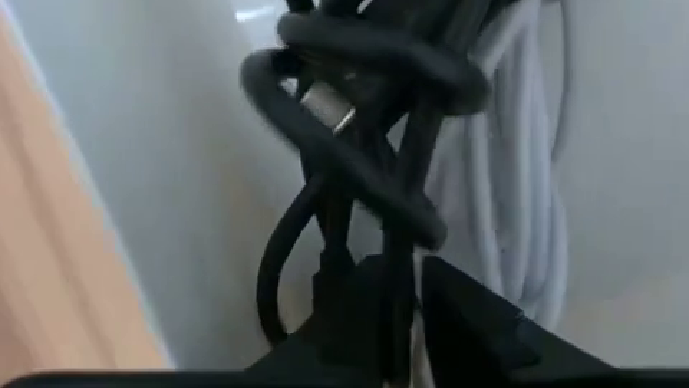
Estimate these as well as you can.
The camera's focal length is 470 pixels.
(1) how far away is the spot at pixel (353, 358) from the camera in this shot
(in inches) Digits only.
Solution: 2.4
(2) How far does the camera sit from the spot at pixel (650, 75) (inches)? Digits only.
Solution: 5.3
(3) What's the distance between the spot at pixel (185, 237) and the spot at pixel (650, 75) (inches)? Digits only.
Solution: 5.9
(4) Report the depth value at the spot at pixel (99, 352). (in inches) Digits only.
Solution: 5.9
(5) whats closer to the camera the spot at pixel (389, 55) or the spot at pixel (185, 237)
Solution: spot at pixel (389, 55)
(6) Please tell me the depth of the spot at pixel (174, 168) as seen from the camera. (in inches) Digits only.
Solution: 5.5
